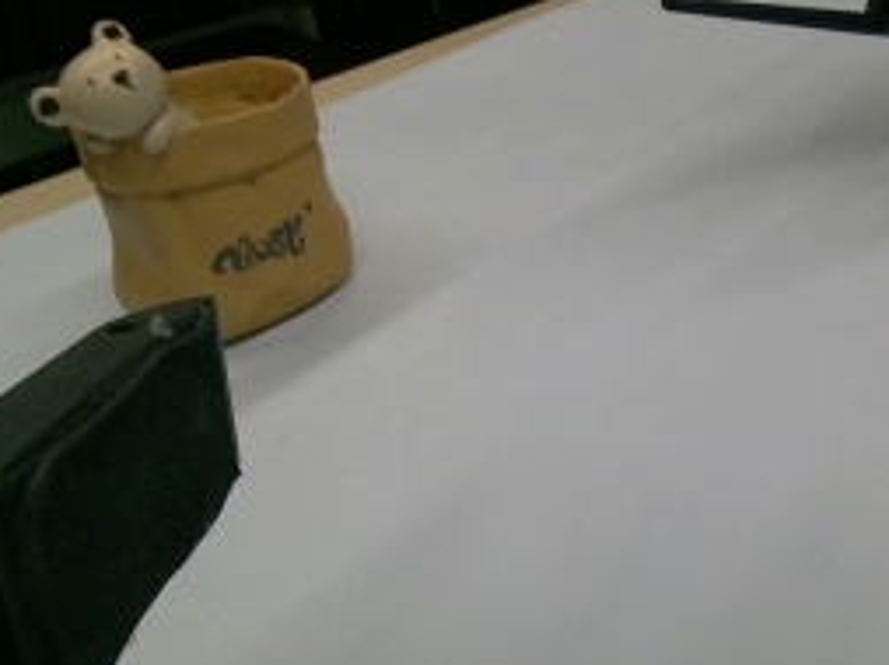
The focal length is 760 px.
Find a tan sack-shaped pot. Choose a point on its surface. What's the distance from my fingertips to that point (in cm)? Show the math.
Where the fingertips would meet: at (617, 335), depth ~ 11.2 cm
Tan sack-shaped pot: at (225, 222), depth ~ 24.5 cm
Ahead = object depth - fingertip depth = 24.5 - 11.2 = 13.3 cm
Right of the fingertips ~ -11.5 cm
Down from the fingertips ~ -3.4 cm
Total distance = sqrt(ahead**2 + right**2 + down**2) = sqrt(13.3**2 + (-11.5)**2 + (-3.4)**2) = 17.9 cm
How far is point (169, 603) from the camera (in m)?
0.185
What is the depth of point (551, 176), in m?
0.358
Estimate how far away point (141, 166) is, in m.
0.226
